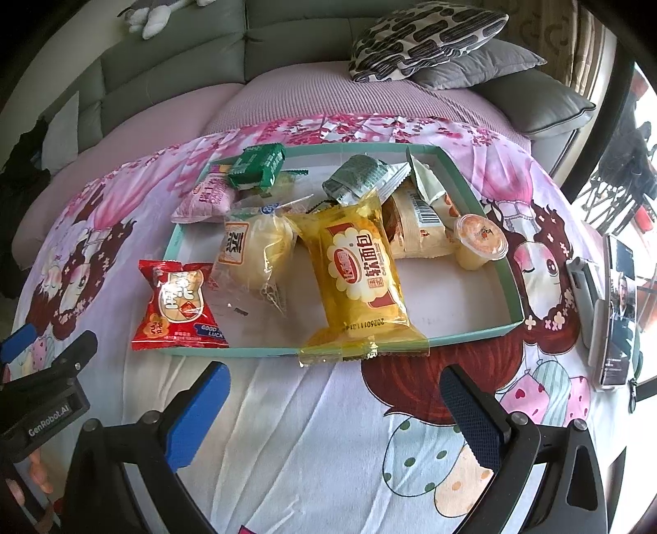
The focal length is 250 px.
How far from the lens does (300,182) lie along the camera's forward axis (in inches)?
10.32

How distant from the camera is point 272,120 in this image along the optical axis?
14.04 inches

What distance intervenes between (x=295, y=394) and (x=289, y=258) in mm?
95

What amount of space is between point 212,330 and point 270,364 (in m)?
0.050

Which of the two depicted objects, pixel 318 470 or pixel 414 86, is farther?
pixel 414 86

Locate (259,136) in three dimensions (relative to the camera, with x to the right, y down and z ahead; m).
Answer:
(-0.113, -0.236, 0.325)

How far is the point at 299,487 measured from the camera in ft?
0.425

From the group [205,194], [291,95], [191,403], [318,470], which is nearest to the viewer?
[191,403]

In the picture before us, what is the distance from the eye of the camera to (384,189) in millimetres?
187

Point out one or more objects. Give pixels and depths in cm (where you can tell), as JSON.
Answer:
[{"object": "wafer pack", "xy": [257, 166], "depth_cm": 20.8}, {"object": "jelly cup", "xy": [478, 242], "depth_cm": 17.0}, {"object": "tray", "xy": [485, 332], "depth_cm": 14.9}, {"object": "sofa", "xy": [171, 62]}, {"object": "bun", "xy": [259, 250], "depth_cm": 16.0}, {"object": "crisp packet", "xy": [178, 305], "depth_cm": 15.1}]

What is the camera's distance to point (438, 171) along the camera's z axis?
0.851 ft

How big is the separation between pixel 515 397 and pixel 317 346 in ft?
0.526

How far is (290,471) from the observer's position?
0.443 ft

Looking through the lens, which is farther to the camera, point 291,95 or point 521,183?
point 291,95

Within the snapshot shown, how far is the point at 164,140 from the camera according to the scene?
417 mm

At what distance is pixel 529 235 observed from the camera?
217 mm

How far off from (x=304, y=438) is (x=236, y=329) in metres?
0.097

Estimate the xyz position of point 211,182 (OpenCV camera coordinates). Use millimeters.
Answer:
(-121, -107, 215)
